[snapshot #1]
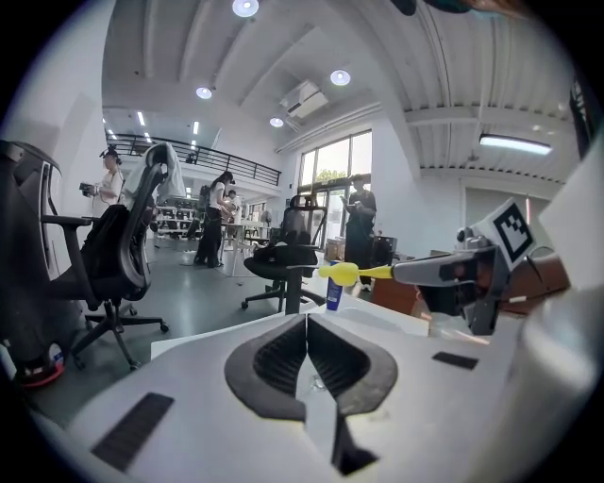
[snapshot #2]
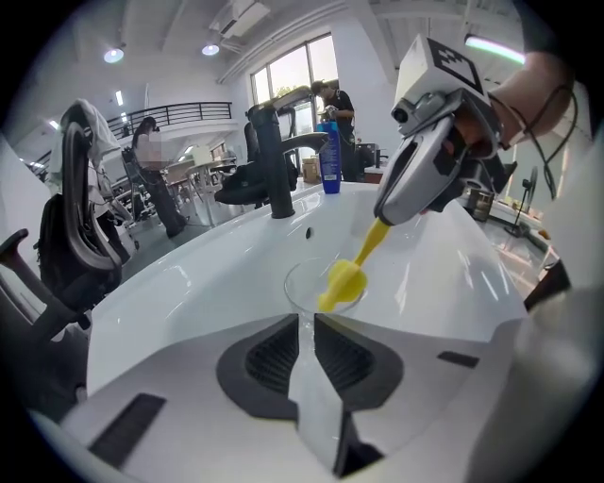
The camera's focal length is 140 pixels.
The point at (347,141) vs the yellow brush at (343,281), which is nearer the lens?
the yellow brush at (343,281)

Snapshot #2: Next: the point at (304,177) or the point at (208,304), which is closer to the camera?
the point at (208,304)

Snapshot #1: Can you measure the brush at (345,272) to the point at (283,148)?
6.78 metres

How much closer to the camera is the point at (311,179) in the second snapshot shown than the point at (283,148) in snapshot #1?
2.01 metres

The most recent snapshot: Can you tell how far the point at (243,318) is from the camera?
0.14 metres

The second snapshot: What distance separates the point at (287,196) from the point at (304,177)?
3.71 metres

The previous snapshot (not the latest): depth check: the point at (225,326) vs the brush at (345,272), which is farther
the point at (225,326)

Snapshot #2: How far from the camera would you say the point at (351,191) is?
0.39 metres

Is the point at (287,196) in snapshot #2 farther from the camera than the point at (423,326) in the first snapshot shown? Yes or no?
no

